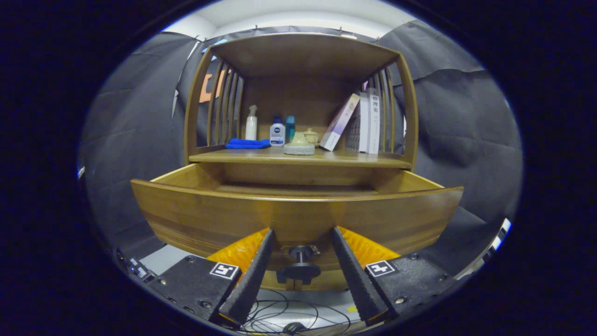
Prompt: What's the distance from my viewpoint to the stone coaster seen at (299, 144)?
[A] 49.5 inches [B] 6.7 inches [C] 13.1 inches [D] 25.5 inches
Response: C

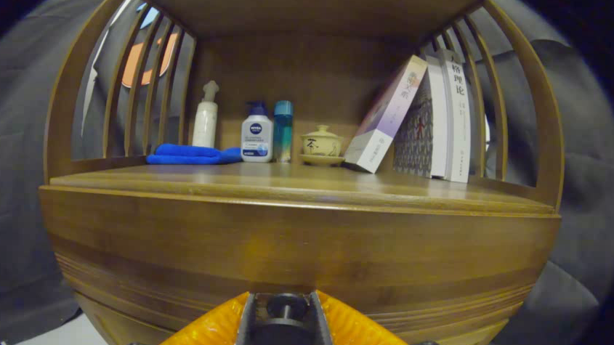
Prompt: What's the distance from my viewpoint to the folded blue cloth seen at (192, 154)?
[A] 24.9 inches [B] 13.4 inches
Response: B

